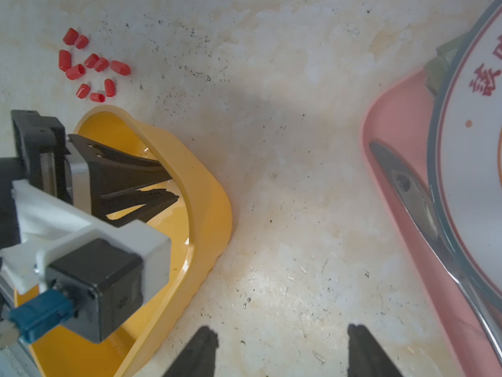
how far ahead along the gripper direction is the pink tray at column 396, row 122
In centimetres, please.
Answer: Still 12.2 cm.
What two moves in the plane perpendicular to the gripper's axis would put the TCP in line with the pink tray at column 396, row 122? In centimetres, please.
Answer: The gripper should go 7.7 cm to the right and 3.2 cm up.
